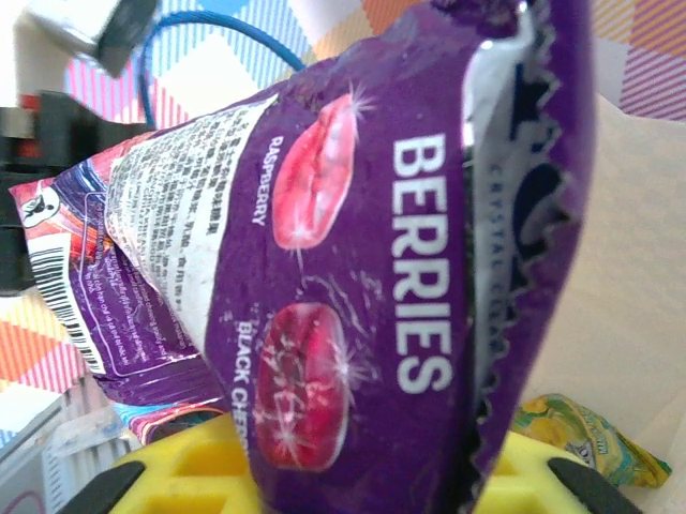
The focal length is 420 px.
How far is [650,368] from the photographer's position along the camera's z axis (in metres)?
0.354

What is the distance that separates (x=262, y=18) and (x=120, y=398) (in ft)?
1.645

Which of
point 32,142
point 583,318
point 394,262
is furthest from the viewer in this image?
point 583,318

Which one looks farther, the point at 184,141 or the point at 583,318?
the point at 583,318

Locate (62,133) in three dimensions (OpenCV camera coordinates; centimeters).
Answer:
(-9.1, -4.1, 13.8)

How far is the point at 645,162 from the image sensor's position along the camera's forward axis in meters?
0.193

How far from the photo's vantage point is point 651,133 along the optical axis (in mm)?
179

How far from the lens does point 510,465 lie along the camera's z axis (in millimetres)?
63

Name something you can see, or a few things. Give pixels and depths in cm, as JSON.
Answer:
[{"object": "purple berry packet", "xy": [354, 268], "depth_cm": 5.0}, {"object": "green-yellow packet", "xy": [584, 434], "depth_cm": 30.0}]

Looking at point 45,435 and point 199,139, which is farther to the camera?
point 45,435

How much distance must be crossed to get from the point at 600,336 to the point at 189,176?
0.417 meters

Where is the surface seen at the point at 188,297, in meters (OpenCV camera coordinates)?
(-0.022, 0.006, 0.063)

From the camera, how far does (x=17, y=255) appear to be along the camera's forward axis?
0.431 ft

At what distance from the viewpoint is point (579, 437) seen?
29.8cm

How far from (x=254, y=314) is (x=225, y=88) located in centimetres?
51.7

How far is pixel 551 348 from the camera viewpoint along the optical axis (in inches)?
15.52

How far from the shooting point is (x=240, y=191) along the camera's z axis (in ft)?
0.202
